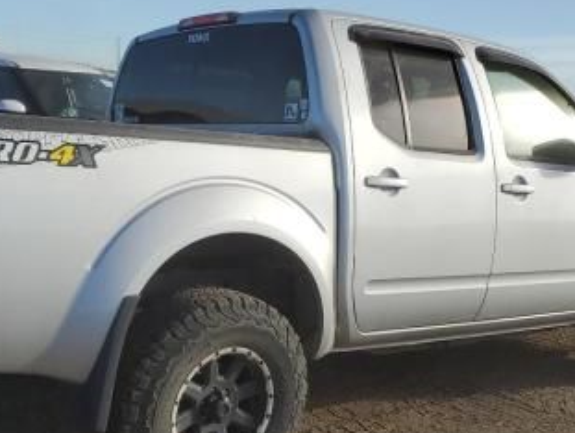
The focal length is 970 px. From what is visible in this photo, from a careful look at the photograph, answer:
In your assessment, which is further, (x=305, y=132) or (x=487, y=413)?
(x=487, y=413)

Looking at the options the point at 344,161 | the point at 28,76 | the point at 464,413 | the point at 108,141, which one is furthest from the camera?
the point at 28,76

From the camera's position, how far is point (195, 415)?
3580mm

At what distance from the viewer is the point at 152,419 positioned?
132 inches

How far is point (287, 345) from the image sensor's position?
12.1ft

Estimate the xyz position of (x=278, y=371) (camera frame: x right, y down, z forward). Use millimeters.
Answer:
(-36, 592, 3700)

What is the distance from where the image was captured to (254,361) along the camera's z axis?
3.66m

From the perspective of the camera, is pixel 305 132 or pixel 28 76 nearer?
pixel 305 132

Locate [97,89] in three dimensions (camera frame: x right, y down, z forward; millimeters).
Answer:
(-1885, -1252, 9596)

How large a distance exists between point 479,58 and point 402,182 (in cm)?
108

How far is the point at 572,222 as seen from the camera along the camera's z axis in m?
5.16

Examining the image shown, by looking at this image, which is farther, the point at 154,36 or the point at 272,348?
the point at 154,36

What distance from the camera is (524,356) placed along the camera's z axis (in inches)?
251

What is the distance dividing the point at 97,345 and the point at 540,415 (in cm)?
273

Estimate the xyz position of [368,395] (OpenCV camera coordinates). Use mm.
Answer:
(448, 984, 5333)

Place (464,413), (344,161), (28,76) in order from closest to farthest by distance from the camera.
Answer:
1. (344,161)
2. (464,413)
3. (28,76)

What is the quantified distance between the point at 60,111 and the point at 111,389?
20.8ft

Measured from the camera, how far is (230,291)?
367cm

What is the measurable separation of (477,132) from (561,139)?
0.71 metres

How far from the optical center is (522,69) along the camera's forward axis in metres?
5.24

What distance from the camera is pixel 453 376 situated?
227 inches

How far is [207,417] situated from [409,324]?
122cm

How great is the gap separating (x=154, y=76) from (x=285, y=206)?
156 cm
